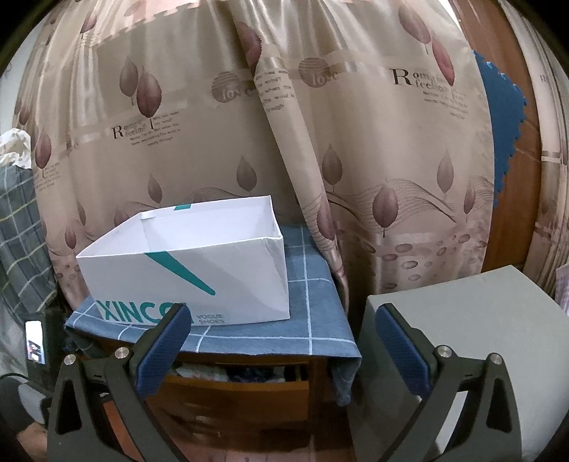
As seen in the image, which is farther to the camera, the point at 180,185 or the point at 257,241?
the point at 180,185

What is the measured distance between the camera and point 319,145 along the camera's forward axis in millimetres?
458

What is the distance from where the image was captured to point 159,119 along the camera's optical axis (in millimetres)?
447

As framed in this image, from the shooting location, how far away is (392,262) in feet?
1.53

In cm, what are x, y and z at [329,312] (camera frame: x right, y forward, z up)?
(6.0, 27.1, -9.2)

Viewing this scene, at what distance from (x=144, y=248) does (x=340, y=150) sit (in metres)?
0.48

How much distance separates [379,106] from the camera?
342 millimetres

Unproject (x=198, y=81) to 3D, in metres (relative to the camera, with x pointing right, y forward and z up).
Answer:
(-0.204, 0.393, 0.388)

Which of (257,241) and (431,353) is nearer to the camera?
(431,353)

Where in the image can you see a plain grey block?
(479,320)

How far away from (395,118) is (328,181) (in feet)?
0.71

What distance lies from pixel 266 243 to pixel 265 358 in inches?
5.03

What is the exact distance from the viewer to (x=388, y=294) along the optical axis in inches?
13.21

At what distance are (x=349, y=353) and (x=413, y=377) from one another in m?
0.17

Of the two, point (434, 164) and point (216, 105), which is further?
point (216, 105)

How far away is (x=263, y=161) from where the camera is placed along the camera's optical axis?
0.50 m

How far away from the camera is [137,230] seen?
15.19 inches

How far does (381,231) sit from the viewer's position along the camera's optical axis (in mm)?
446
